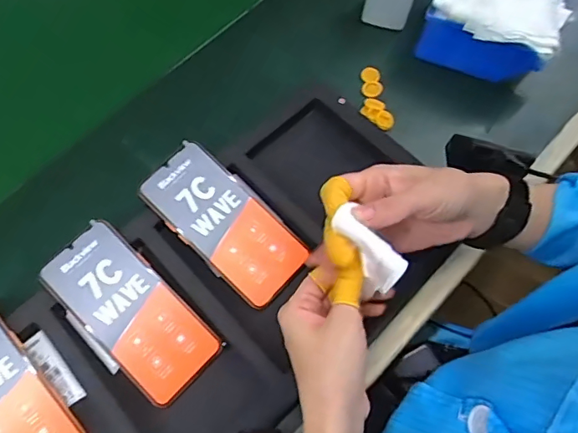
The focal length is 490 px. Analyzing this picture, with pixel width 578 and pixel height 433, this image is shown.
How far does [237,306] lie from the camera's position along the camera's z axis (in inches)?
17.07

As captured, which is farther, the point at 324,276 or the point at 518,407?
the point at 324,276

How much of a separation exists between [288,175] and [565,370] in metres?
0.284

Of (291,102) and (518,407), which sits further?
(291,102)

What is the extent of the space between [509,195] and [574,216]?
5.7cm

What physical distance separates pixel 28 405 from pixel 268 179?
28.8 centimetres

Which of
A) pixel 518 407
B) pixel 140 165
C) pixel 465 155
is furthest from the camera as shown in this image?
pixel 140 165

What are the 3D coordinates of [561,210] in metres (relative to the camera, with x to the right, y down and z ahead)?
(0.214, -0.005, 0.405)

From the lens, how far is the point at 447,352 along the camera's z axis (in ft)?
1.664

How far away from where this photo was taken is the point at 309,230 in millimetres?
452

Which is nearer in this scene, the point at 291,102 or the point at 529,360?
the point at 529,360

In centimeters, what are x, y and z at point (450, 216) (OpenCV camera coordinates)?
(11.6, 0.0, 36.4)

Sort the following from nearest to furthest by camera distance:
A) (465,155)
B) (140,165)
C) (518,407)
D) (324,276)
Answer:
1. (518,407)
2. (324,276)
3. (465,155)
4. (140,165)

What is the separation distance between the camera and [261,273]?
1.444 feet

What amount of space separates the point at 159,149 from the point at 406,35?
31.1cm

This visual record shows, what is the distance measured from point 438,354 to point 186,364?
9.99 inches

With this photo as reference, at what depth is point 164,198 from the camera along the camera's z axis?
0.445m

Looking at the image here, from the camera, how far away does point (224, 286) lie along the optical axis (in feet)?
1.434

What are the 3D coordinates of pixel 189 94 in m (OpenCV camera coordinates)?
(-0.110, -0.135, 0.531)

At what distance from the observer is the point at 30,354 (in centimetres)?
41.4

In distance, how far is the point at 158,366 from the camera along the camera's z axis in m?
0.406

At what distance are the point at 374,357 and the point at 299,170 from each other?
0.625 feet

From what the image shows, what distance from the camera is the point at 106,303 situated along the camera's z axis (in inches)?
16.20
